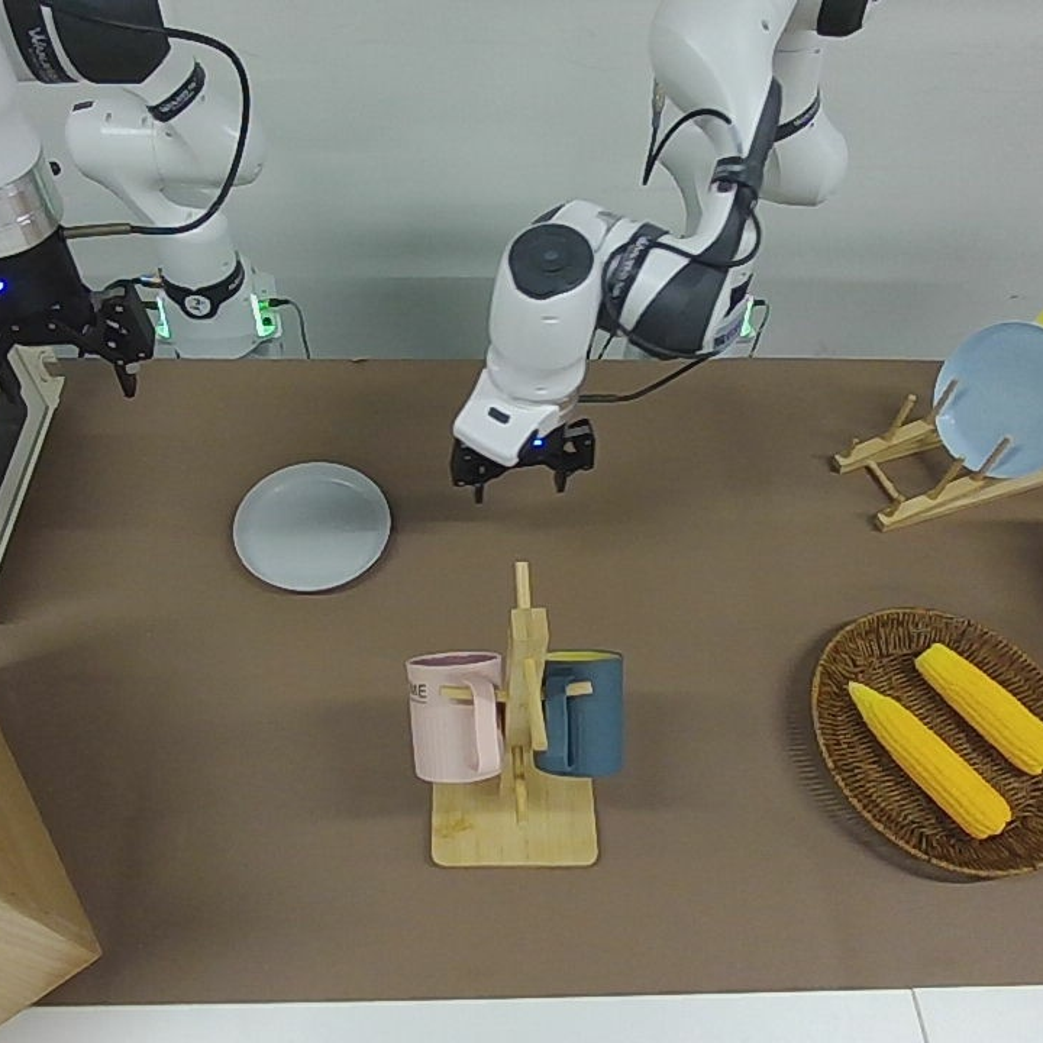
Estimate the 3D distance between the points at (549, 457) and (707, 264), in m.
0.262
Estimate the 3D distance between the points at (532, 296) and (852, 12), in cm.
46.3
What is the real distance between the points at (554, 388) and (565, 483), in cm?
22.1
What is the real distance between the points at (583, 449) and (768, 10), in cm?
42.1
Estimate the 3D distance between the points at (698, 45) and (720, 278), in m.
0.203
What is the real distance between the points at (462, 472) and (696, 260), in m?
0.316
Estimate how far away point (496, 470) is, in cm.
92.1
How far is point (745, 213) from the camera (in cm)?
75.4
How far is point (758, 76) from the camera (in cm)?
75.0
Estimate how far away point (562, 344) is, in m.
0.729
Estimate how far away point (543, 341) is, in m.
0.724
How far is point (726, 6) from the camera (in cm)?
74.6
